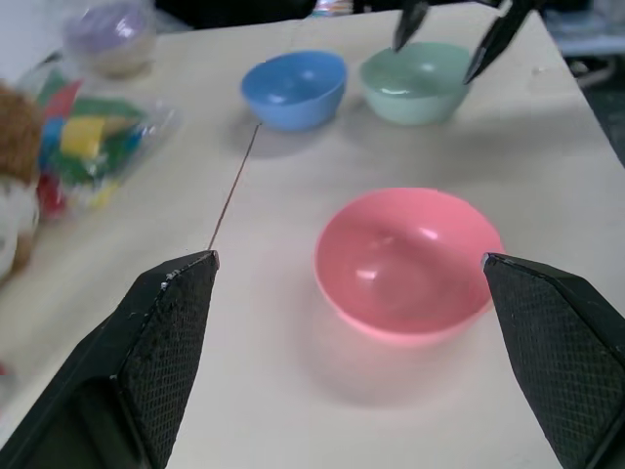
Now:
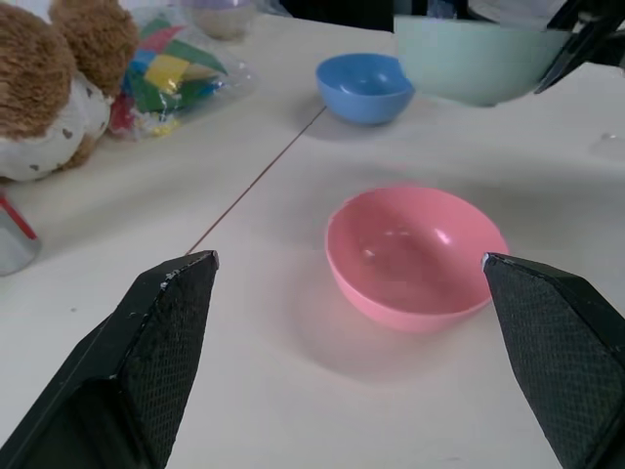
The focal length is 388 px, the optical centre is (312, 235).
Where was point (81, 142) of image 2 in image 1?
[17, 246]
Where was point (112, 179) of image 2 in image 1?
[66, 272]
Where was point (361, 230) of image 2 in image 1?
[347, 250]
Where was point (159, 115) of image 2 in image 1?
[92, 185]
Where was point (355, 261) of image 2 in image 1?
[351, 284]
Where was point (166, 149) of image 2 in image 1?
[112, 220]
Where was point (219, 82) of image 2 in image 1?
[143, 128]
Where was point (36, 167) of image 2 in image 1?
out of view
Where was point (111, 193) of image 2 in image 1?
[71, 289]
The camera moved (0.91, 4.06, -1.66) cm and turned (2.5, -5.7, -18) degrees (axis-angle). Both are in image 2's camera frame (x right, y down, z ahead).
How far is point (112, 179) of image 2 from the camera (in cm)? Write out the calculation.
In image 1: (66, 272)
Lens distortion: small
Corrected for the turn = (66, 272) rotated by (-2.5, 5.7, 18) degrees = (114, 218)
Shift in y = 218 - 179 = 39 px
Pixels from centre = 218 - 235 = -17 px
Depth = (focal length * move down - pixels from centre * move ahead) / shift = (388 * 4.06 - (-17) * (-1.66)) / 39 = (1575.28 - 28.22) / 39 = 1547.06 / 39 = 39.7 cm
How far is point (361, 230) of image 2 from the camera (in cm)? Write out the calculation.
In image 1: (347, 250)
Lens distortion: small
Corrected for the turn = (347, 250) rotated by (-2.5, 5.7, 18) degrees = (377, 283)
Shift in y = 283 - 230 = 53 px
Pixels from centre = 283 - 235 = 48 px
Depth = (focal length * move down - pixels from centre * move ahead) / shift = (388 * 4.06 - 48 * (-1.66)) / 53 = (1575.28 - (-79.68)) / 53 = 1654.96 / 53 = 31.2 cm
